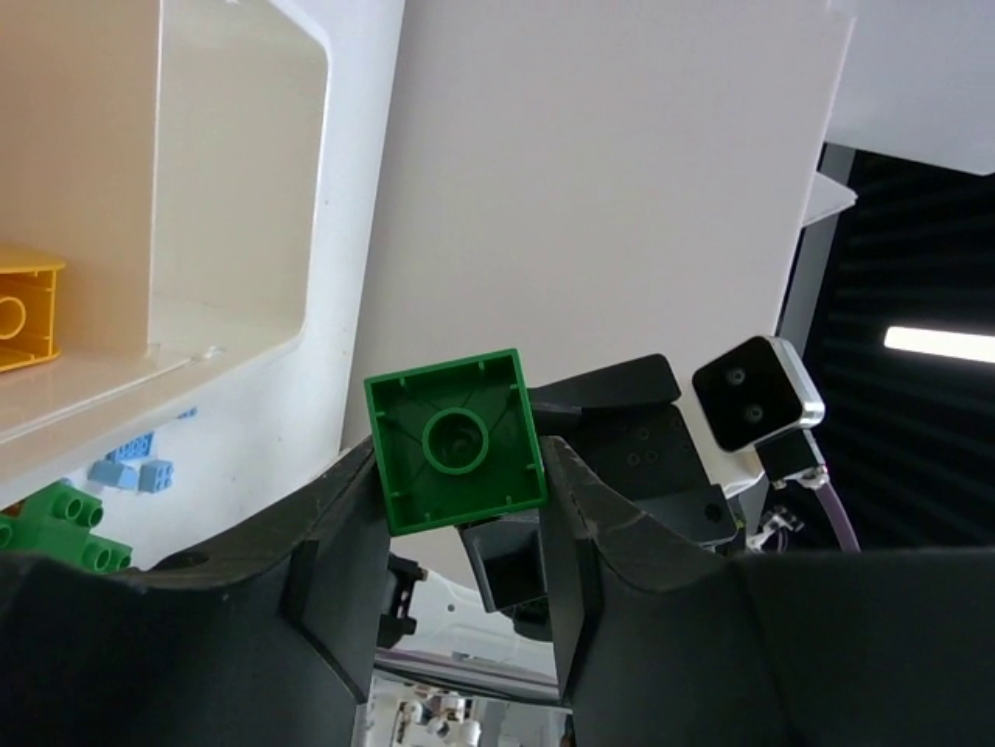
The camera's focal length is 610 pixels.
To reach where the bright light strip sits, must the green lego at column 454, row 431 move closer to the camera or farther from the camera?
Farther
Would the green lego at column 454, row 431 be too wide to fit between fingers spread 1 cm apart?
Yes
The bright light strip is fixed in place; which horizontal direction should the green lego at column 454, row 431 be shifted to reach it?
Right
